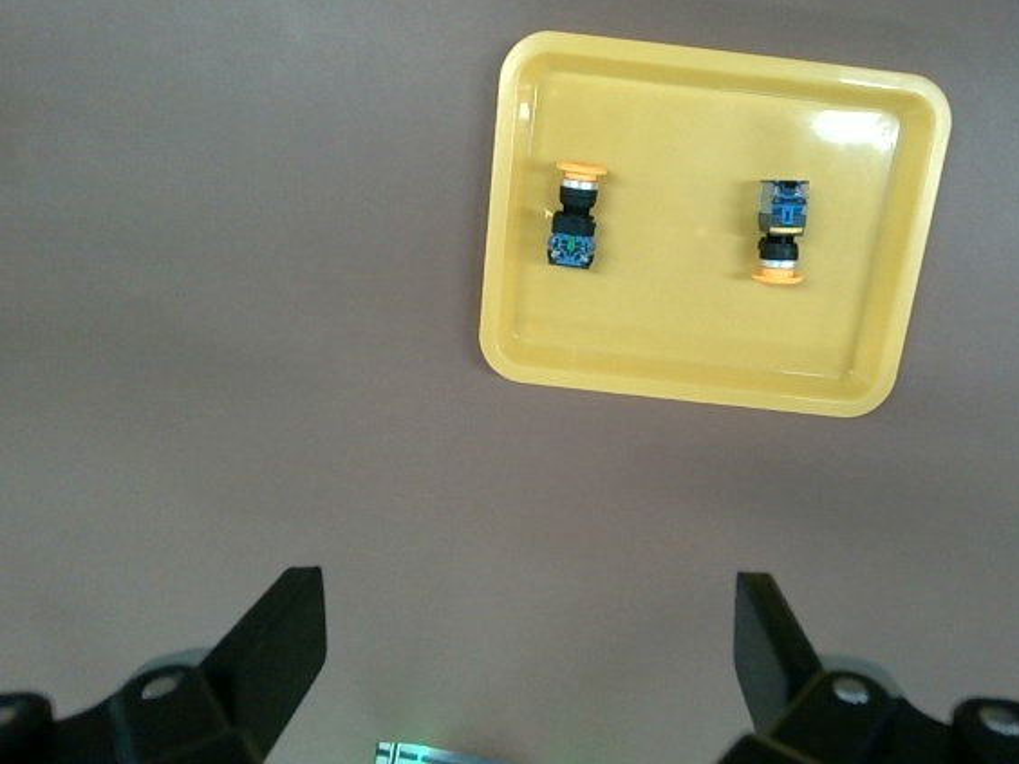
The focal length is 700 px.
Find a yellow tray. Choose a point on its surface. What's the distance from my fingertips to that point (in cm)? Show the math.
Where the fingertips would meet: at (536, 587), depth ≈ 16.4 cm
Yellow tray: at (669, 316), depth ≈ 57.4 cm
Forward = object depth − fingertip depth = 57.4 − 16.4 = 41.0 cm
Right of the fingertips ≈ 8.2 cm
Down from the fingertips ≈ -7.3 cm
Total distance = √(forward² + right² + down²) = √(41.0² + 8.2² + (-7.3)²) = 42.4 cm
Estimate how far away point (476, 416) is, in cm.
59.3
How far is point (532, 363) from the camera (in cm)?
56.1
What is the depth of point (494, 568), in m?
0.624
